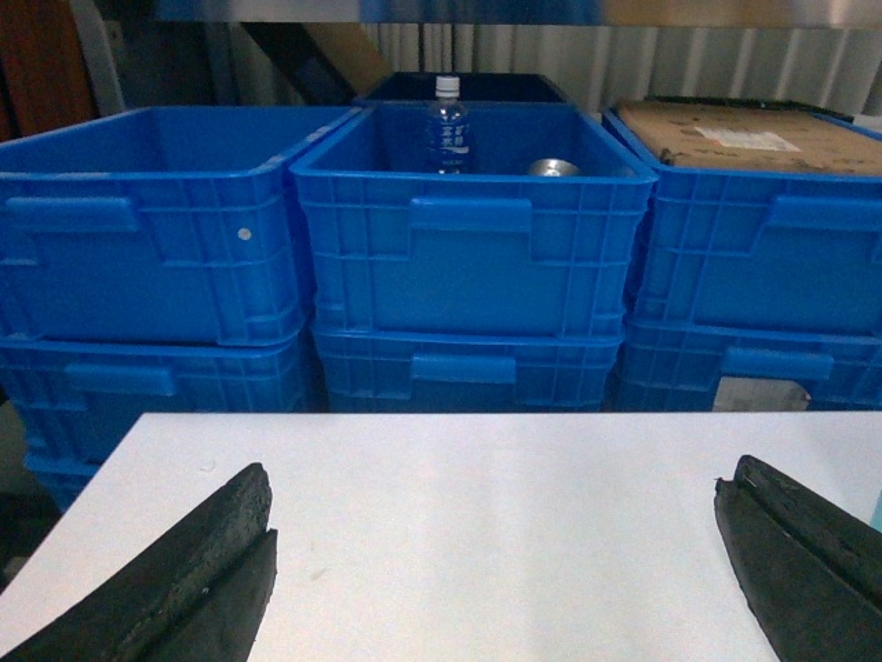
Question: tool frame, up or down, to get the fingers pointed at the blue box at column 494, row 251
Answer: down

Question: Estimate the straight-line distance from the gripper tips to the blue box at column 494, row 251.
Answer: 16.1 in

